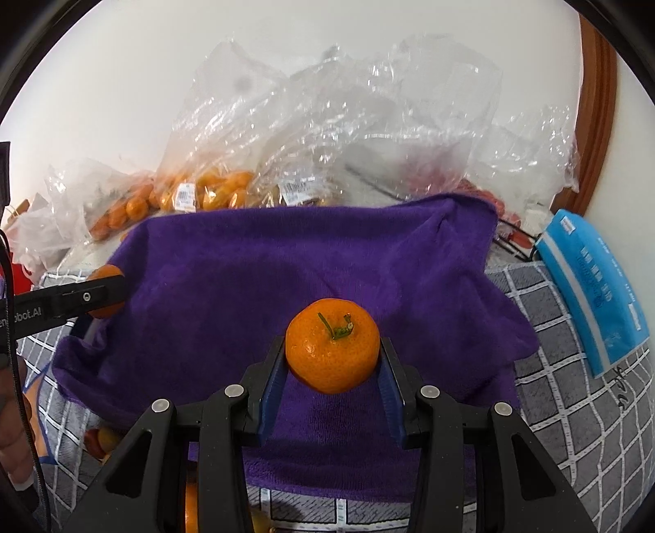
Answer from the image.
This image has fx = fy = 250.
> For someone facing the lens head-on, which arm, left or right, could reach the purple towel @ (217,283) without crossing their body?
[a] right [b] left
a
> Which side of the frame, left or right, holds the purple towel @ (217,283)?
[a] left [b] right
a
